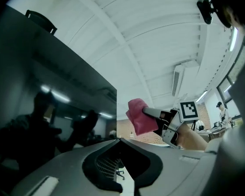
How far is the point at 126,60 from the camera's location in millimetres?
1477

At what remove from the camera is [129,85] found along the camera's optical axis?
88.60 inches

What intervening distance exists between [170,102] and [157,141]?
231.7 centimetres

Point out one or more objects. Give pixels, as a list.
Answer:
- TV (40, 118)
- cloth (140, 117)

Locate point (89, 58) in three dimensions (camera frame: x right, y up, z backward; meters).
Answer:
(-0.742, 0.950, -1.342)

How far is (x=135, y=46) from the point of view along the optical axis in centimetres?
119.8

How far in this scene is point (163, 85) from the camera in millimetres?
2242

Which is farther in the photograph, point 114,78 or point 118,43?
point 114,78

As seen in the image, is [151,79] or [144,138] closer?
[151,79]

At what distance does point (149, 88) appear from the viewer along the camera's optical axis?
238.2 centimetres

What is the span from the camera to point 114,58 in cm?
142.5

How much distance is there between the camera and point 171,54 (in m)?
1.250

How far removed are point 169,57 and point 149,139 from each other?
12.860ft

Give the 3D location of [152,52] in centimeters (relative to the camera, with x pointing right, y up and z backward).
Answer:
(68.0, 102.4, -127.8)

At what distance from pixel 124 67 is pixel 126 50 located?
0.452 m

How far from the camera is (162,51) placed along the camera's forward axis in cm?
123.1

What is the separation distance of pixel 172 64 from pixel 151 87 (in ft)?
3.471

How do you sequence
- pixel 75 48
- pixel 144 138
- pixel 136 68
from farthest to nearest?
pixel 144 138, pixel 136 68, pixel 75 48
